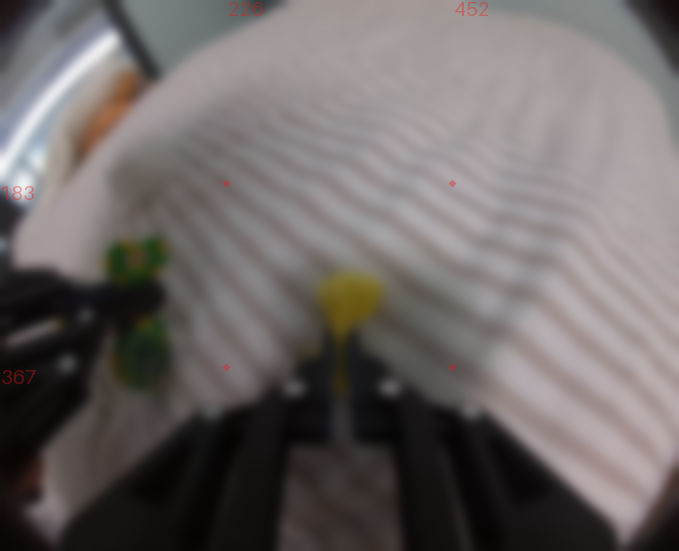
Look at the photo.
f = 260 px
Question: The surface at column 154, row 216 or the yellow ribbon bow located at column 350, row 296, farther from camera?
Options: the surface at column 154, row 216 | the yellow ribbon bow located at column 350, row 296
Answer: the surface at column 154, row 216

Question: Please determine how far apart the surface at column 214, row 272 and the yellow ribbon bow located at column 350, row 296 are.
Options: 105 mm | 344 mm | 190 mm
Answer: 105 mm

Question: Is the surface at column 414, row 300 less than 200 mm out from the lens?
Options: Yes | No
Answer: Yes

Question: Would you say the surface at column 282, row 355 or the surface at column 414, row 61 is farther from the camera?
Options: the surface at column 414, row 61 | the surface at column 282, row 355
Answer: the surface at column 414, row 61

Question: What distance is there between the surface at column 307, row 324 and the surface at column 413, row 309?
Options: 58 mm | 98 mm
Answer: 58 mm

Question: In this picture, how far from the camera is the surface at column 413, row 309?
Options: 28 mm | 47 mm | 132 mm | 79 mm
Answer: 132 mm

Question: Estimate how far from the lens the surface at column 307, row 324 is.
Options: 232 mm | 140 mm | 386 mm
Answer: 140 mm

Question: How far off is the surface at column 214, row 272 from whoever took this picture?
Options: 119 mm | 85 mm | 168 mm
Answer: 168 mm

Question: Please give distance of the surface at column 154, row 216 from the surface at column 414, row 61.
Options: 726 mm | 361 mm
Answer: 361 mm

